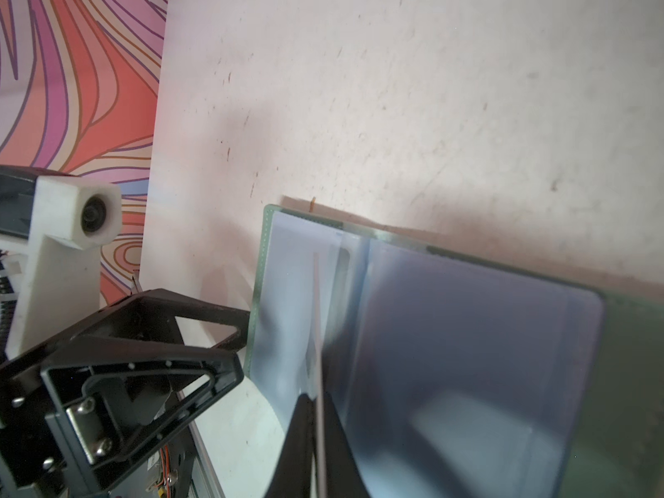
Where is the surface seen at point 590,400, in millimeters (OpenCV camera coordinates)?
(56, 31, 66)

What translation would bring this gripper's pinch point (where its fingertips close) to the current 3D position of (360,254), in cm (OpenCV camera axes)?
(1.9, -4.8, 1.6)

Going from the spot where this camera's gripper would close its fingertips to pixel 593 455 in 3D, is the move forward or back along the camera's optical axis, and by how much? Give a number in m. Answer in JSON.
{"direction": "back", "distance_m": 0.028}

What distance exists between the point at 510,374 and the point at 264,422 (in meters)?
0.149

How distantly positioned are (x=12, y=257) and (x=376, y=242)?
0.612 ft

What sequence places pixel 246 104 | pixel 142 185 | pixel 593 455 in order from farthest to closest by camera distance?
pixel 142 185 → pixel 246 104 → pixel 593 455

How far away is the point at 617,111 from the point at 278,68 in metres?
0.166

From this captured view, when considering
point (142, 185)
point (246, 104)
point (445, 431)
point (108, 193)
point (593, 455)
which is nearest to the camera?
point (593, 455)

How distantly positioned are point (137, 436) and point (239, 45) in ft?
0.848

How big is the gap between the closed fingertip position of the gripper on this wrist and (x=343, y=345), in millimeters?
28

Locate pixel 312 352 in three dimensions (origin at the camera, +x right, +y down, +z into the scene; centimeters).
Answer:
(-1.0, 4.4, 12.6)

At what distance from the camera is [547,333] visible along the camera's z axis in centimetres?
7.0

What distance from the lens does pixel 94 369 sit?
0.380 feet

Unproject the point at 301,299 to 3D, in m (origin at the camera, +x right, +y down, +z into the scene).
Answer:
(-0.016, 0.023, 0.135)

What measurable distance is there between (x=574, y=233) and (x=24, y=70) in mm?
638

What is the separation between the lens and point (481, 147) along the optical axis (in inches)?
3.54

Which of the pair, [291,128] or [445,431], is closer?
[445,431]

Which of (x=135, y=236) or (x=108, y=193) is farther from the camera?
(x=135, y=236)

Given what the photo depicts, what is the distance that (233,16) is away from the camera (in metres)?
0.233

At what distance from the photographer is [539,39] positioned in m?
0.081

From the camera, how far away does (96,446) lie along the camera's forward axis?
118 millimetres

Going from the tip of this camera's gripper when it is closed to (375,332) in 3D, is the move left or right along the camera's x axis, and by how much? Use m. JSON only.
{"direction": "right", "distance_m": 0.024}

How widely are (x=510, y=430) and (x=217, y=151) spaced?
0.851 ft

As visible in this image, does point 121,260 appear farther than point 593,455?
Yes

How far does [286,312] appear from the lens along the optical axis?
143 millimetres

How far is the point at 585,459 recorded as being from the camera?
0.066 metres

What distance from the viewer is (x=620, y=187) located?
69 millimetres
